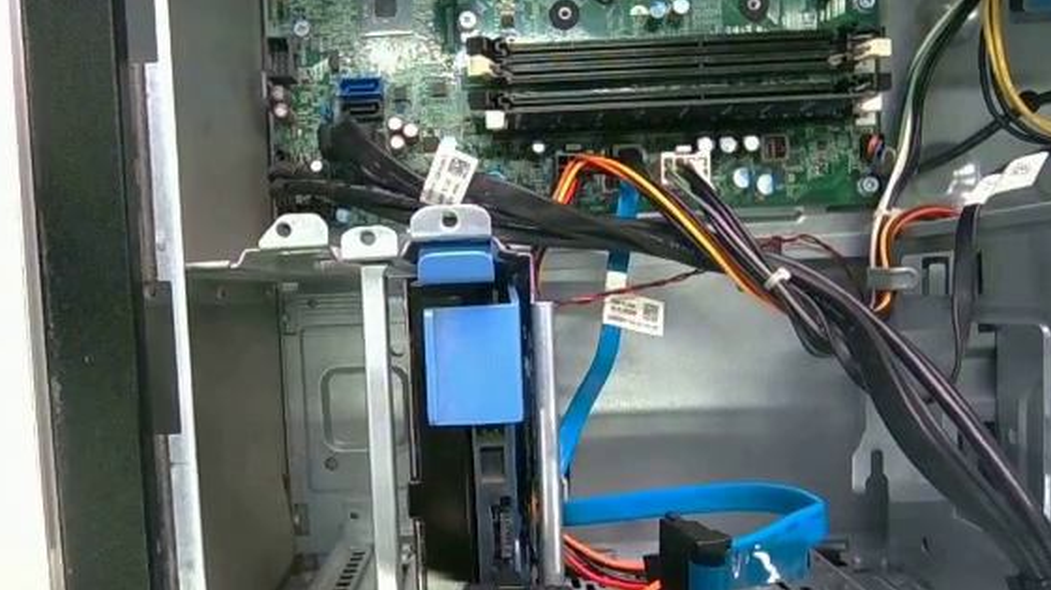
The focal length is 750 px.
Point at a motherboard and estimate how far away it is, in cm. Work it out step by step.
Pixel: (538, 19)
Opposite edges: (266, 41), (887, 41)
Span in the image = 887 - 266 = 621 px
Physical span: about 23.9 cm
Depth = focal length * physical span / span in the image = 750 * 23.9 / 621 = 28.9 cm
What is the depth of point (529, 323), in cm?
17.4
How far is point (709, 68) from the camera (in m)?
0.287
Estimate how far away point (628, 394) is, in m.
0.321
